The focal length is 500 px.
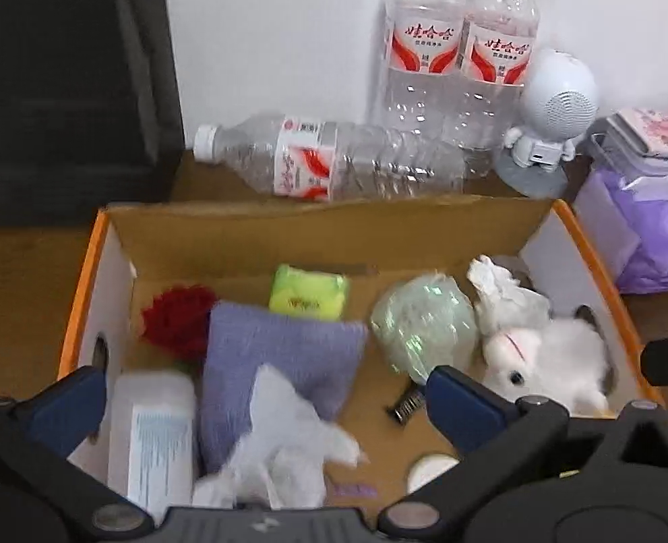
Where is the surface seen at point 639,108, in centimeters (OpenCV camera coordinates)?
(35.1, -17.4, 47.2)

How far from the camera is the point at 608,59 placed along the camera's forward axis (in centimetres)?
42.4

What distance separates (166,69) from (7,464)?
0.376 meters

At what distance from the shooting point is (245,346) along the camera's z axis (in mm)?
281

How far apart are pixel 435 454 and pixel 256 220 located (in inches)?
7.35

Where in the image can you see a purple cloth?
[273, 356]

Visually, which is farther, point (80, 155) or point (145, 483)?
point (80, 155)

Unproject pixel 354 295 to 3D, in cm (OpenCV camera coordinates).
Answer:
(1.5, 1.7, 36.1)

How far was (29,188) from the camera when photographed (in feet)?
1.139

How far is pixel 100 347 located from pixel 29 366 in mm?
80

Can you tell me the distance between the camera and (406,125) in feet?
1.376

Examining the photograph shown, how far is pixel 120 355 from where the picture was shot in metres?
0.303

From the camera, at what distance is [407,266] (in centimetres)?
37.7

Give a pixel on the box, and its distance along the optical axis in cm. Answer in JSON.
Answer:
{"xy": [562, 272], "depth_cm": 34.4}

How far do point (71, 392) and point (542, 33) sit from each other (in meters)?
0.467

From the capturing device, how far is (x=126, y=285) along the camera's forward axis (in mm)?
328

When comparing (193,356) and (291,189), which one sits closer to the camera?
(193,356)

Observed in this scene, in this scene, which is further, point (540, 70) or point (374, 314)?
point (540, 70)

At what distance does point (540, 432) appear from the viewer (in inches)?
3.37
